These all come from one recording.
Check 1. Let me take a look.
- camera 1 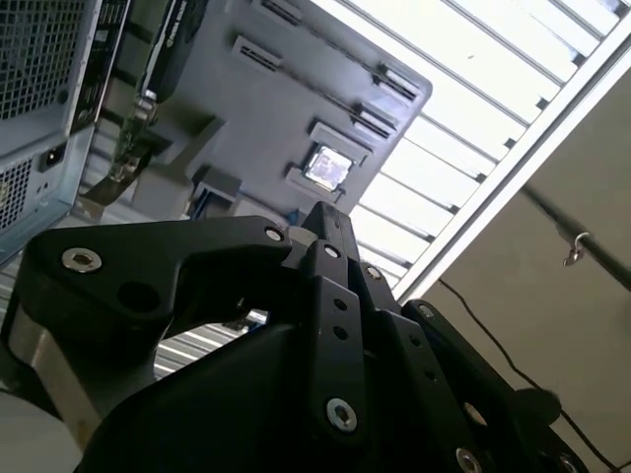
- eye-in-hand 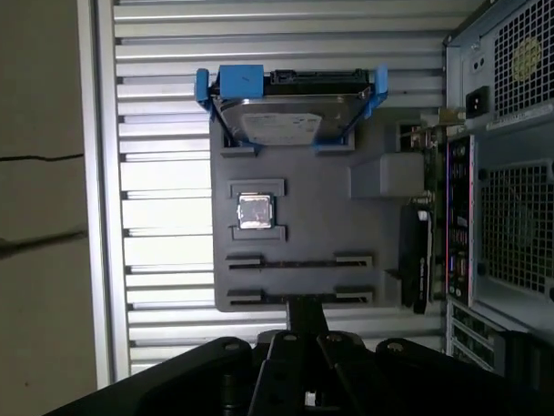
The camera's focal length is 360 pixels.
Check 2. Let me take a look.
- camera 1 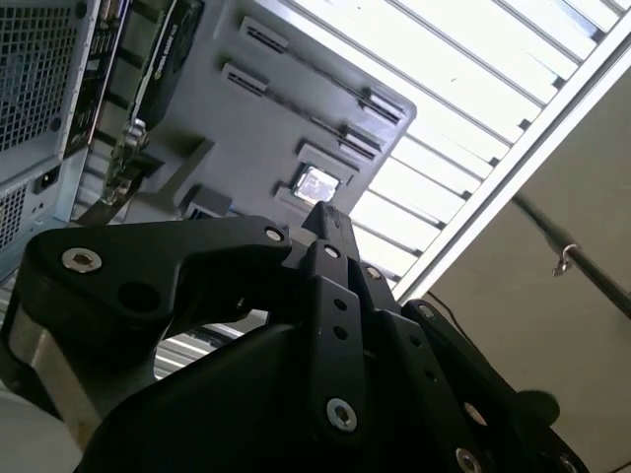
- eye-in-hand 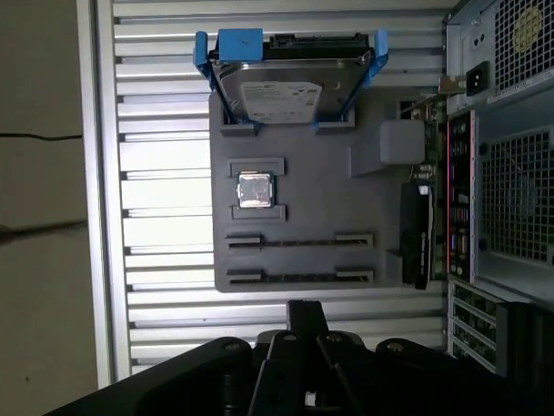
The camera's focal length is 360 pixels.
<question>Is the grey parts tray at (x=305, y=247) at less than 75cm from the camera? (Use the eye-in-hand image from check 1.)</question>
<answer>yep</answer>
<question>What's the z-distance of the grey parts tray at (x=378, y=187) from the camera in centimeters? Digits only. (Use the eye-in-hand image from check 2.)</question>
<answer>36.7</answer>
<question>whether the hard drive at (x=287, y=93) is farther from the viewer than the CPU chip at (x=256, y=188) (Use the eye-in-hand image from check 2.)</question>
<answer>nope</answer>
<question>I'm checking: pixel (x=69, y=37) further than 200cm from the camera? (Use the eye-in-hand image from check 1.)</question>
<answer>nope</answer>
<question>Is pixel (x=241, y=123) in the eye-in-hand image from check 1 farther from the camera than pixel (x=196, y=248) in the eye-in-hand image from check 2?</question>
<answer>nope</answer>
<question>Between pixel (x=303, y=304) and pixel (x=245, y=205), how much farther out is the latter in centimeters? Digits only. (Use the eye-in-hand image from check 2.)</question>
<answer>19.1</answer>
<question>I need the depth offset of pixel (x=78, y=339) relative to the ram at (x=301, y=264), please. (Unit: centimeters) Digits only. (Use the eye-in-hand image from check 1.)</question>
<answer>80.2</answer>
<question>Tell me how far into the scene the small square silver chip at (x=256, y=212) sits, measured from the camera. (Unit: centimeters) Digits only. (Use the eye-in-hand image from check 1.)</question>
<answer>35.6</answer>
